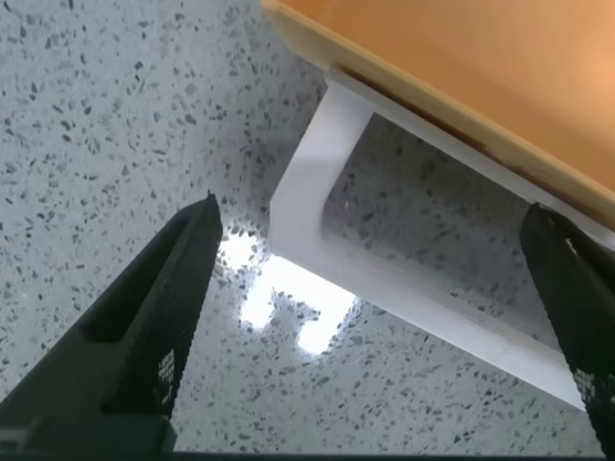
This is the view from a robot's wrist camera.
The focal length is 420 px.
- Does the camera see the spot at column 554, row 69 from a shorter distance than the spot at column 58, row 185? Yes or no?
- yes
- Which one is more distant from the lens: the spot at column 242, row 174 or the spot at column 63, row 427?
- The spot at column 242, row 174 is farther.
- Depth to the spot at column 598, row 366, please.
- 8.0 centimetres, roughly.
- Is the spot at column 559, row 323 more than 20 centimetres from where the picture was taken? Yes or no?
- no
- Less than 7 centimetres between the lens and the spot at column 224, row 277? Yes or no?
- no
